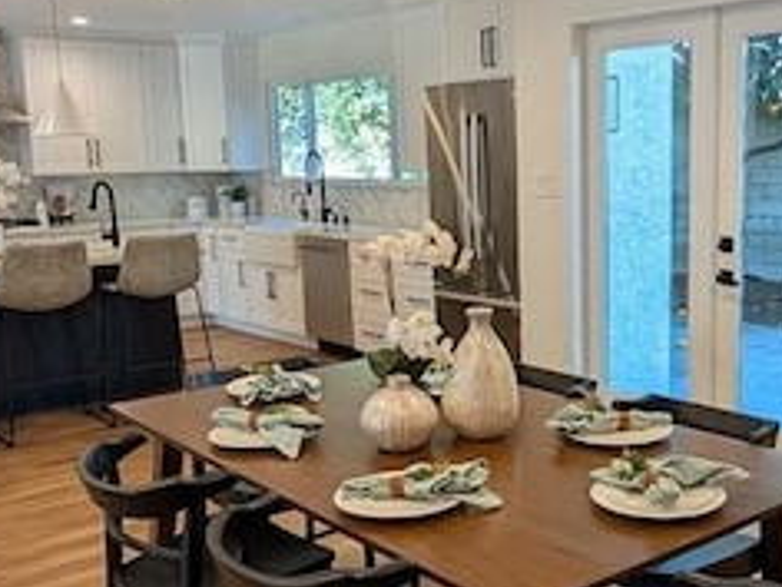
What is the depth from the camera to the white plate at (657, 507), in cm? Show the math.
Edge pixels: (589, 499), (726, 502)
Actual size across the view ≈ 27.8 cm
Size in pixels = √((726 − 589)² + (502 − 499)²) = 137 px
Focal length ≈ 980 px
Depth = focal length × actual size ÷ size in pixels = 980 × 27.8 ÷ 137 = 198.9 cm
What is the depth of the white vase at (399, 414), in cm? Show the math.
Edge pixels: (359, 415), (440, 415)
Actual size across the view ≈ 19.7 cm
Size in pixels = 440 − 359 = 81 px
Depth = focal length × actual size ÷ size in pixels = 980 × 19.7 ÷ 81 = 238.3 cm
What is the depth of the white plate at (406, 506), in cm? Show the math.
Edge pixels: (333, 505), (459, 509)
Actual size across the view ≈ 25.6 cm
Size in pixels = √((459 − 333)² + (509 − 505)²) = 126 px
Depth = focal length × actual size ÷ size in pixels = 980 × 25.6 ÷ 126 = 199.1 cm
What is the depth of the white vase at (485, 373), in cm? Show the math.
Edge pixels: (480, 305), (480, 441)
Actual size across the view ≈ 34.7 cm
Size in pixels = 441 − 305 = 136 px
Depth = focal length × actual size ÷ size in pixels = 980 × 34.7 ÷ 136 = 250.0 cm
